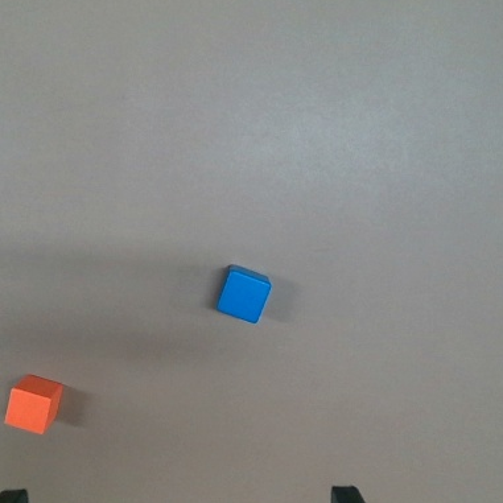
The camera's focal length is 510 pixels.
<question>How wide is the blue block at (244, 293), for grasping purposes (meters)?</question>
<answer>0.049</answer>
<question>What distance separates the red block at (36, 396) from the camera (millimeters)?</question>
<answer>615</answer>
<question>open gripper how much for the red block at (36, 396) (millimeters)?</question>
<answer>56</answer>
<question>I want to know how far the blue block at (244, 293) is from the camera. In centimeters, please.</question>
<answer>57.6</answer>
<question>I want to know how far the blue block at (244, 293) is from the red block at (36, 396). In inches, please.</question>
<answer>11.0</answer>
